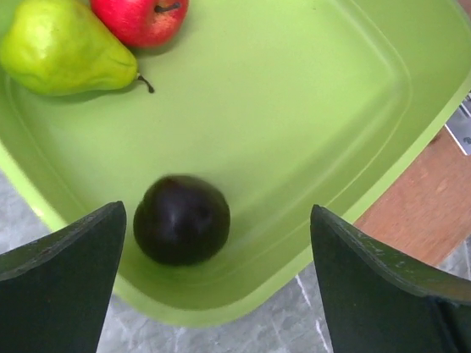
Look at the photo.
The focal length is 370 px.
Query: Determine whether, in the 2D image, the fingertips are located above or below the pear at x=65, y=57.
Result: In the 2D image, the fingertips are below the pear at x=65, y=57.
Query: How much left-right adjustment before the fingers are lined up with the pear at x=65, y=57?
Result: 0.11 m left, approximately.
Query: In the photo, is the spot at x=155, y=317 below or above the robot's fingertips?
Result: In the photo, the spot at x=155, y=317 is below the robot's fingertips.
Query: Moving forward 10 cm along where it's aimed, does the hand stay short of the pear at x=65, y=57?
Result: yes
